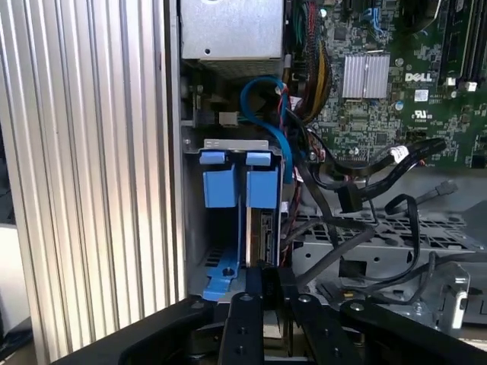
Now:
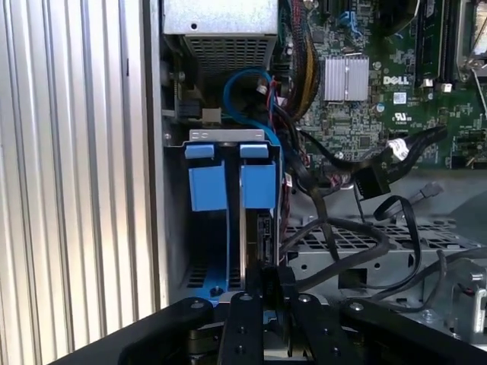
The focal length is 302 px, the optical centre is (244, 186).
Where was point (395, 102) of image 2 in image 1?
[416, 99]
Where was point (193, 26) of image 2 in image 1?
[207, 51]
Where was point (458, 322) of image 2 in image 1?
[443, 317]
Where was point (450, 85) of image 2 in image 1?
[475, 84]
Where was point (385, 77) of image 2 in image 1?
[407, 74]
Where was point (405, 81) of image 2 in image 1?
[428, 78]
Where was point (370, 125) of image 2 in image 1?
[389, 122]
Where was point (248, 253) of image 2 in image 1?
[252, 244]
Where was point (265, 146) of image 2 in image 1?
[269, 155]
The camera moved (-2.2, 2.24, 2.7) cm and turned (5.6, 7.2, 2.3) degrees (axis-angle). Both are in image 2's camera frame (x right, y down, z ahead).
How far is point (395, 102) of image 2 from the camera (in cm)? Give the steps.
Same point in image 1: (416, 99)
Lens distortion: small
With the camera's turn undone = (416, 99) rotated by (-5.6, -7.2, -2.3) degrees = (363, 129)
Shift in x = 363 − 395 = -32 px
Pixels from centre = 363 − 244 = 119 px
Depth = (focal length × move right − pixels from centre × move ahead) / shift = (302 × (-2.2) − 119 × 2.7) / (-32) = (-664.4 − 321.3) / (-32) = -985.7 / (-32) = 30.8 cm
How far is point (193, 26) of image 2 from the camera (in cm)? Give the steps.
Same point in image 1: (207, 51)
Lens distortion: small
With the camera's turn undone = (207, 51) rotated by (-5.6, -7.2, -2.3) degrees = (165, 85)
Shift in y = 85 − 26 = 59 px
Pixels from centre = 85 − 186 = -101 px
Depth = (focal length × move down − pixels from centre × move ahead) / shift = (302 × 2.24 − (-101) × 2.7) / 59 = (676.48 − (-272.7)) / 59 = 949.18 / 59 = 16.1 cm
